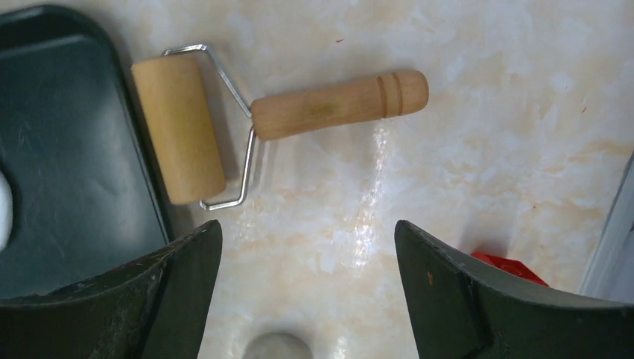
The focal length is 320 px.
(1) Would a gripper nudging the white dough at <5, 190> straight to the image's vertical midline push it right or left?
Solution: right
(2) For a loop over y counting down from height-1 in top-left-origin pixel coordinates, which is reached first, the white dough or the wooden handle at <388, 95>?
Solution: the white dough
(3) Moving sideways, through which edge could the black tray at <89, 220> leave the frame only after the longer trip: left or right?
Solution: right
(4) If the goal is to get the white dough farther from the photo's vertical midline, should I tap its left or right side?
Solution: right
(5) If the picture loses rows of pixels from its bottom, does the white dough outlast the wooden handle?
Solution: no
